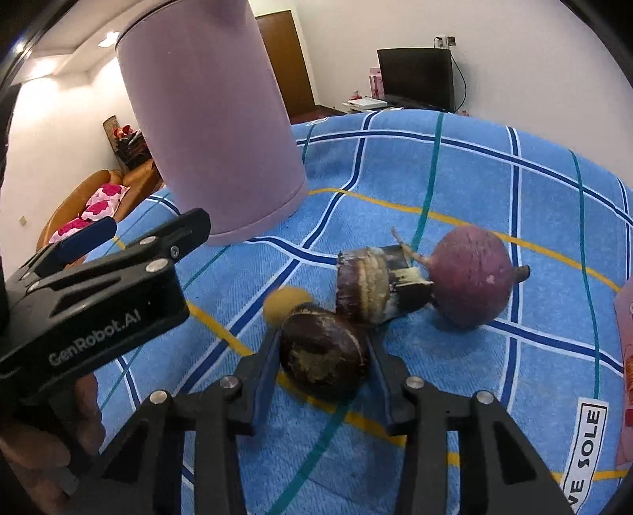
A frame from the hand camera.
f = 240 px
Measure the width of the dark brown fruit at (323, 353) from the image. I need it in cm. 4.4 centimetres.
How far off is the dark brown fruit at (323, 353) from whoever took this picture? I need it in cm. 9.6 centimetres.
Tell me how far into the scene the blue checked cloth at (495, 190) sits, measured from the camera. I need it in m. 0.157 metres.
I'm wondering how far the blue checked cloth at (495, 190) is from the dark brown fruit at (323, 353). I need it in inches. 7.4 inches.
